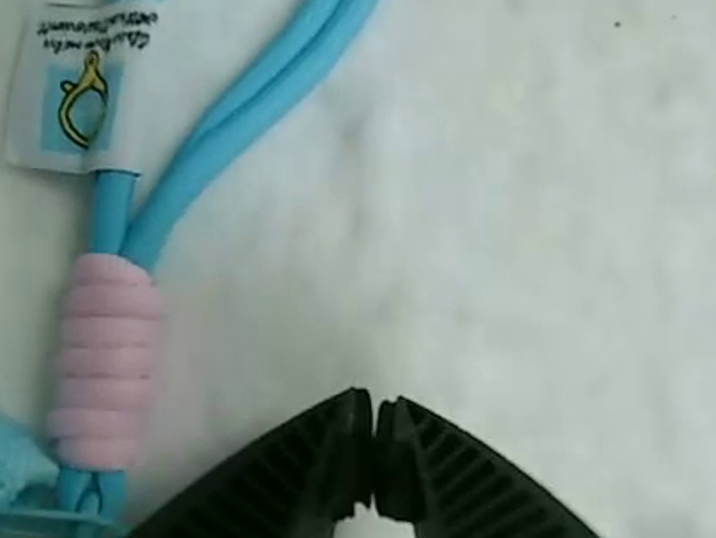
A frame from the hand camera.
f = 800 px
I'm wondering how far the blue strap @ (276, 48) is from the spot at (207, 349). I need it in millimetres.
Approx. 63 millimetres
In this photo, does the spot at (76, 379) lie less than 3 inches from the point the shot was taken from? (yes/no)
No
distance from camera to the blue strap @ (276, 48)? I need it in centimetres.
Approx. 16.5 centimetres
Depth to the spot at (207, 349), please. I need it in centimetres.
Approx. 16.0 centimetres
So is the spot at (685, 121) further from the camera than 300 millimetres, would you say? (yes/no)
No
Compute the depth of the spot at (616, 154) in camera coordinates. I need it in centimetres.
Approx. 16.5 centimetres
